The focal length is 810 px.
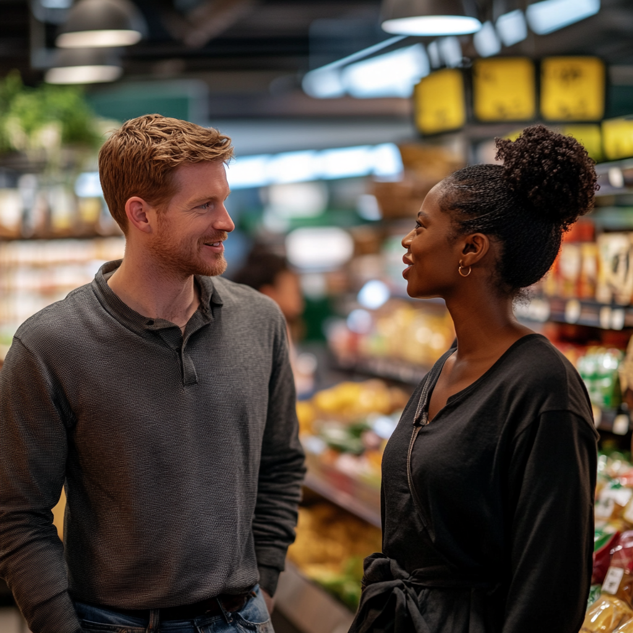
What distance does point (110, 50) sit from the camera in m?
7.63

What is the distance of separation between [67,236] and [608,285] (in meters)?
4.72

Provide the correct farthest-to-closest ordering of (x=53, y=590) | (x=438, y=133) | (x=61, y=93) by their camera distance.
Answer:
1. (x=61, y=93)
2. (x=438, y=133)
3. (x=53, y=590)

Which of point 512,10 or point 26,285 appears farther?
point 26,285

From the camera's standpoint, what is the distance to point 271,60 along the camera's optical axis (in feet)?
34.6

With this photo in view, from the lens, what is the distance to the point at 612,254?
306 cm

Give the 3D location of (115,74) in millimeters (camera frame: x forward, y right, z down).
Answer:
(7355, -1816, -2191)

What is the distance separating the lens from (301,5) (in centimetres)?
927

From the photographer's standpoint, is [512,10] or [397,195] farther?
[512,10]

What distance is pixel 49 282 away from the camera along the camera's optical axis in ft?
24.8

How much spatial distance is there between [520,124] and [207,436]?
3266mm

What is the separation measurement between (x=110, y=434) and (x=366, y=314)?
161 inches

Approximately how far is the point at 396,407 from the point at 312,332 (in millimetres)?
5706

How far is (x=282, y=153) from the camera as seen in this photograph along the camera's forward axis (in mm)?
12352

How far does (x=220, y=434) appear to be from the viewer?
6.26 ft

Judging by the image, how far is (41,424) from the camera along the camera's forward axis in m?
1.76

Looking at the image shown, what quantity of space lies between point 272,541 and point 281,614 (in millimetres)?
1931

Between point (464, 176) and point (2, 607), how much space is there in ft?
12.7

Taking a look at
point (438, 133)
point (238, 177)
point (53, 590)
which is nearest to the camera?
point (53, 590)

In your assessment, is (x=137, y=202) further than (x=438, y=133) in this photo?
No

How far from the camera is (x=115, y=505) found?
1.81 meters

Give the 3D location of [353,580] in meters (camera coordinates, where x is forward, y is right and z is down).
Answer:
(3.78, 0.17, 1.23)

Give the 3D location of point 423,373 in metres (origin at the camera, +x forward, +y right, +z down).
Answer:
(4.84, 0.64, 0.34)
